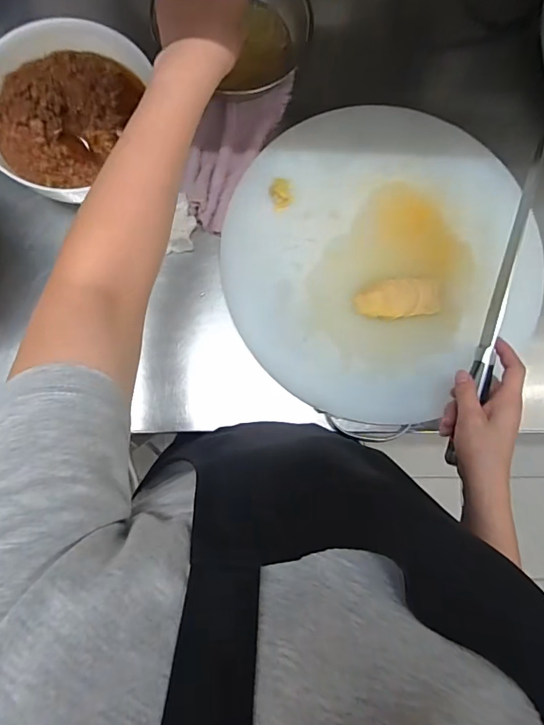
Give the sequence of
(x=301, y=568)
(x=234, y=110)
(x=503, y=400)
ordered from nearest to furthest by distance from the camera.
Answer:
(x=301, y=568) < (x=503, y=400) < (x=234, y=110)

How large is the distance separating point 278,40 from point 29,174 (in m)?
0.32

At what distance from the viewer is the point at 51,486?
0.18 meters

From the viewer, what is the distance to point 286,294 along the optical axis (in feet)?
1.59

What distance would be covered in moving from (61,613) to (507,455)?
38.2cm

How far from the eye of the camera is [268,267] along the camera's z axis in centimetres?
48.5

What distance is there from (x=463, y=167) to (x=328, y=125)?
16.5 cm

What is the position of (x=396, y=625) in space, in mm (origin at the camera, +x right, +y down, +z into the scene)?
(57, 119, 205)

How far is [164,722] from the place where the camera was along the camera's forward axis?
14.4cm

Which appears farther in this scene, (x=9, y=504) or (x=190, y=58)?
(x=190, y=58)

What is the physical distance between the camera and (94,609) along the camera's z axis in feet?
0.49

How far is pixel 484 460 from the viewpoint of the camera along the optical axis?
0.40 metres

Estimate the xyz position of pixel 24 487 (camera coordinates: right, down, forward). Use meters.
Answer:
(-0.101, 0.051, 0.180)

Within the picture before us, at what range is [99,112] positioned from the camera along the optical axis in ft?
1.52

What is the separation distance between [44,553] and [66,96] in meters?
0.48

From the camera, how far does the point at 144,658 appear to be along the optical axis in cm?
15.3

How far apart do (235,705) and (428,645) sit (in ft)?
0.33

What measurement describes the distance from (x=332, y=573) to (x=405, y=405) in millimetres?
312

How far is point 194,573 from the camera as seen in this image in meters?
0.18

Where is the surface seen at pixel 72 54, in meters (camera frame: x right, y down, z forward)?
(-0.215, -0.332, 0.460)

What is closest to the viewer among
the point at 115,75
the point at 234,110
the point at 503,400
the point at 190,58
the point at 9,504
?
the point at 9,504

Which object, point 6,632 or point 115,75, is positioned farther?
point 115,75
